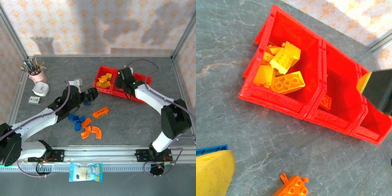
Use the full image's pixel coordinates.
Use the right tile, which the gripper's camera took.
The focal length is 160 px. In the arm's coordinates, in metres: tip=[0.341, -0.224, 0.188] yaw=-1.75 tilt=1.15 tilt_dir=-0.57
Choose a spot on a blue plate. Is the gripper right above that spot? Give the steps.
Blue plate: at (203, 151)
Spot straight below the gripper: (227, 179)
Gap right in the picture ≈ -0.038 m
Gap up in the picture ≈ 0.027 m
Picture right, in the arm's axes = (cos(yaw), sin(yaw)) = (cos(-1.75), sin(-1.75)) = (-0.178, -0.984)
Picture up, in the arm's axes = (-sin(yaw), cos(yaw)) = (0.984, -0.178)
Move = gap right × picture right + gap up × picture up = -0.038 × (-0.178, -0.984) + 0.027 × (0.984, -0.178) = (0.033, 0.033) m
Goal = tip + move = (0.341, -0.224) + (0.033, 0.033) = (0.374, -0.191) m
Length of the move = √(0.033² + 0.033²) = 0.047 m
Lined up (within 0.02 m)? 0.047 ≥ 0.02, so no
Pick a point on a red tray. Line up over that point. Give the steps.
Red tray: at (307, 41)
Spot straight below the gripper: (227, 179)
Gap right in the picture ≈ 0.079 m
Gap up in the picture ≈ 0.269 m
Picture right, in the arm's axes = (cos(yaw), sin(yaw)) = (cos(-1.75), sin(-1.75)) = (-0.178, -0.984)
Picture up, in the arm's axes = (-sin(yaw), cos(yaw)) = (0.984, -0.178)
Move = gap right × picture right + gap up × picture up = 0.079 × (-0.178, -0.984) + 0.269 × (0.984, -0.178) = (0.251, -0.126) m
Goal = tip + move = (0.341, -0.224) + (0.251, -0.126) = (0.592, -0.350) m
Length of the move = √(0.251² + (-0.126)²) = 0.281 m
Lined up before moving (within 0.02 m)? 0.281 ≥ 0.02, so no
